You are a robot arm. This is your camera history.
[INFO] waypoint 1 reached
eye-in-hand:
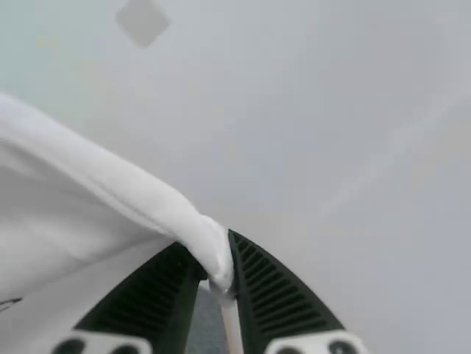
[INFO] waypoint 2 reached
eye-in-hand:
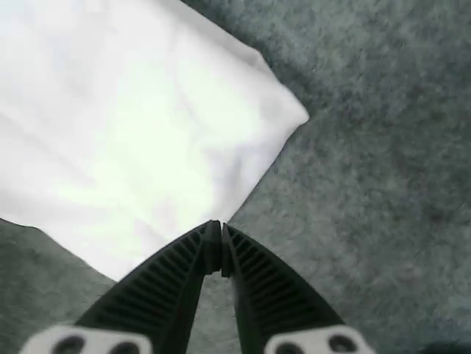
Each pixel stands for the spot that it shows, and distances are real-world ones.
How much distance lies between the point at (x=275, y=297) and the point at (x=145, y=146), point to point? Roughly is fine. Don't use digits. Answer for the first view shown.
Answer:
fifty-four centimetres
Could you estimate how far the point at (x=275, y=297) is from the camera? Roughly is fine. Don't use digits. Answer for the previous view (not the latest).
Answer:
nine centimetres
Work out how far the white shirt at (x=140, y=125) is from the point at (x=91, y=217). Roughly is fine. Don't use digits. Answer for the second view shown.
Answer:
six centimetres
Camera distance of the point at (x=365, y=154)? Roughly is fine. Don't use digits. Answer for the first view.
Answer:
sixty-two centimetres
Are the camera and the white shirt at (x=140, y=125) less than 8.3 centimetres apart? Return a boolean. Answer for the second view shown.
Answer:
false
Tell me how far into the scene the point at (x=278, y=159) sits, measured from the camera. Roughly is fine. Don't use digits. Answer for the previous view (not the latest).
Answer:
sixty-three centimetres
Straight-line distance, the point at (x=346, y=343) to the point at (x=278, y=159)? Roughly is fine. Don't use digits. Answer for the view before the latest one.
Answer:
fifty-six centimetres
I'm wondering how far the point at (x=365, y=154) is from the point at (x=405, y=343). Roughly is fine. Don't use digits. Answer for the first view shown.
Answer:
thirty-two centimetres
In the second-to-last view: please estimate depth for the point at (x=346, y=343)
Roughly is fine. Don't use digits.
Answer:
seven centimetres
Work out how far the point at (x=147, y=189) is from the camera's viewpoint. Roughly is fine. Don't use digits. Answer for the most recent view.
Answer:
eighteen centimetres
